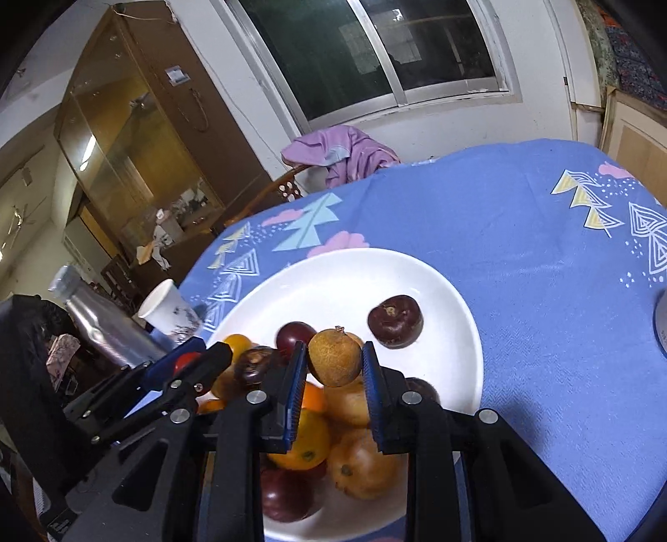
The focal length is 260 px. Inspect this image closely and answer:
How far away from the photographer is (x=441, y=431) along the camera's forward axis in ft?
0.20

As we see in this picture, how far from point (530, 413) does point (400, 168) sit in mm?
421

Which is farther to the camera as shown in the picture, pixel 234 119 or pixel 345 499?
pixel 234 119

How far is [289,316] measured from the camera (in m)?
0.27

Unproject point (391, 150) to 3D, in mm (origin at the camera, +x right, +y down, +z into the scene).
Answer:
(204, -486, 831)

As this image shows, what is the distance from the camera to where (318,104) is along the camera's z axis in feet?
3.70

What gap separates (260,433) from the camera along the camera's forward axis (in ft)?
0.22

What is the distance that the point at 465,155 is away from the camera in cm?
36.2

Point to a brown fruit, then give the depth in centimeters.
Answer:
[335,357], 10.9 centimeters

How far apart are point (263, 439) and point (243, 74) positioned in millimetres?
1437

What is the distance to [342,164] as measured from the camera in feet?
2.94

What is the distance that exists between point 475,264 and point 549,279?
7.7 centimetres

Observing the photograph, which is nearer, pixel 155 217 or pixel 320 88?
pixel 320 88

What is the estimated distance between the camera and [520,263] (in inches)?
7.70

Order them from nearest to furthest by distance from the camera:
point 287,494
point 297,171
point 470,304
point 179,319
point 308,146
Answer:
point 287,494 → point 470,304 → point 179,319 → point 308,146 → point 297,171

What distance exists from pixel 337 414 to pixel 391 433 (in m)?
0.07

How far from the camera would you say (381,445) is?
0.07 meters

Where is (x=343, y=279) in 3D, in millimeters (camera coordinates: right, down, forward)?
(8, -4, 254)
